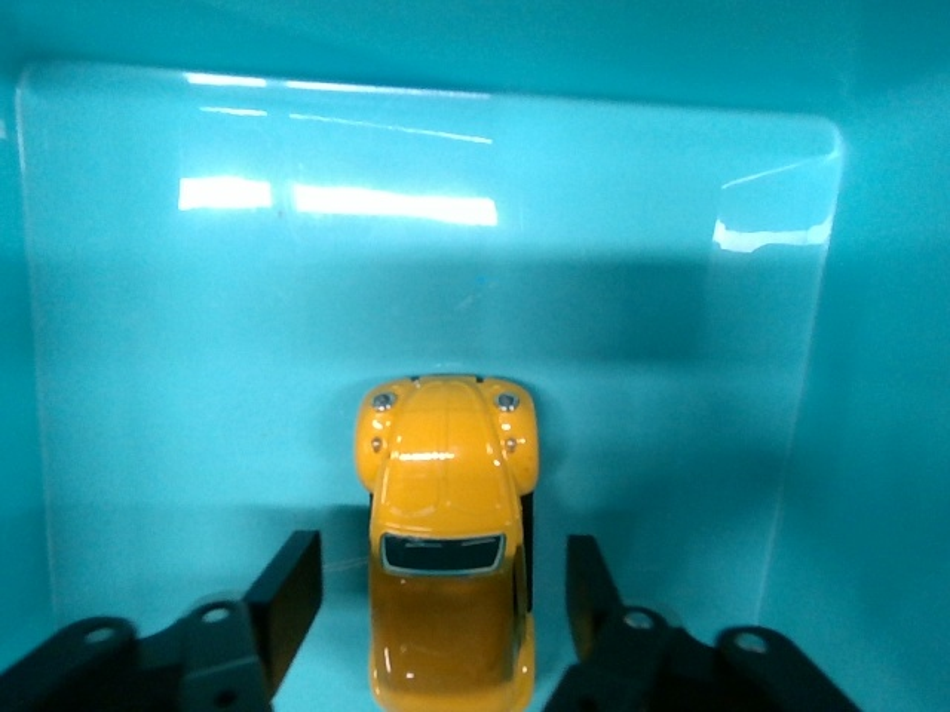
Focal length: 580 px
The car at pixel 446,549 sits 33 millimetres from the gripper's fingertips.
